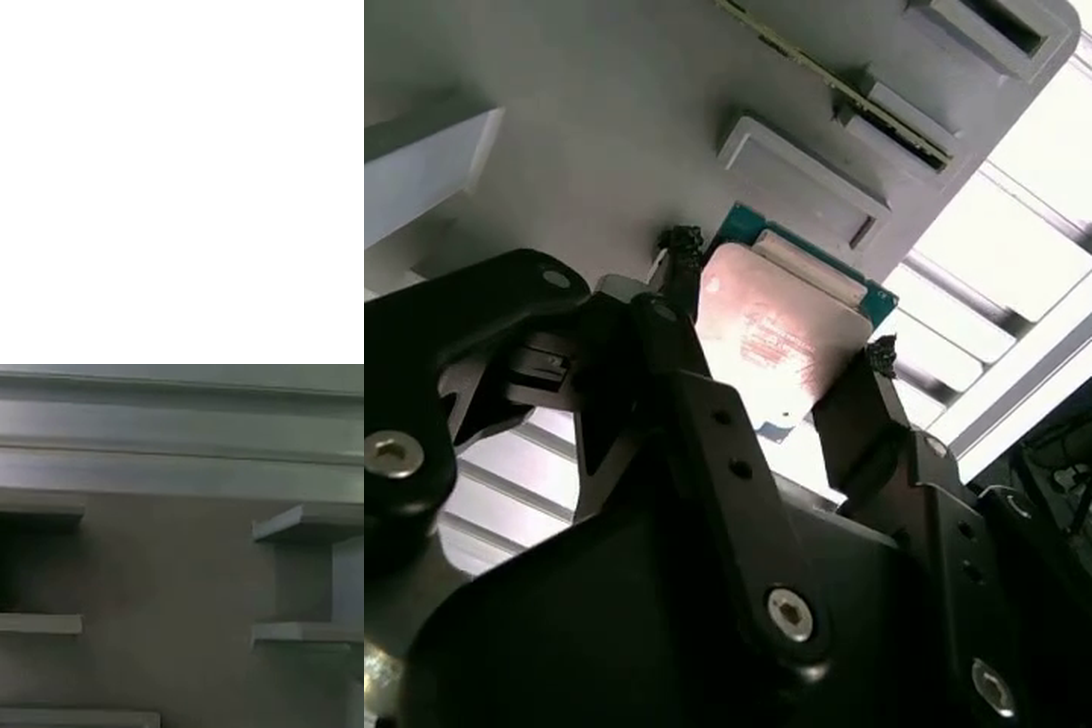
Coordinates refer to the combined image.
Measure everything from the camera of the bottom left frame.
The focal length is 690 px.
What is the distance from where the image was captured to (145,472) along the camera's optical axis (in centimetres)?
24.3

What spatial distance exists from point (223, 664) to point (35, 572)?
0.228 ft

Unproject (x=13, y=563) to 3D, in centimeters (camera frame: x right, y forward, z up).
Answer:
(-5.5, 22.2, -0.6)

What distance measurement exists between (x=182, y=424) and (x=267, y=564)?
57 millimetres

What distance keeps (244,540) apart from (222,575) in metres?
0.014

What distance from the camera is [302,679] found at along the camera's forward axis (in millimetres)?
240

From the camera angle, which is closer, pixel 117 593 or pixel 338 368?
pixel 117 593

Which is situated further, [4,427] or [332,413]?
[332,413]

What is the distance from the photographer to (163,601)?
23.2 cm

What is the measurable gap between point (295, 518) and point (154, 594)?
5.2cm

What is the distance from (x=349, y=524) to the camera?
0.212 meters

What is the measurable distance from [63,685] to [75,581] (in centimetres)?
3.5

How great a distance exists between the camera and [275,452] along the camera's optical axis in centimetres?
25.5

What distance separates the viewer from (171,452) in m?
0.247

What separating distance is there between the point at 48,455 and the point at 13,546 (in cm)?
3.5

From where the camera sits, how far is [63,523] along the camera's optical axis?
210 mm

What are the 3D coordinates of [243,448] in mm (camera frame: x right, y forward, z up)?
(20, 253, 34)

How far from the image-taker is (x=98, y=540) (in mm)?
230

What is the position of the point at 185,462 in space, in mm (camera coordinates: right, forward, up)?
(0, 247, 29)

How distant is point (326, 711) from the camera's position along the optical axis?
0.241m
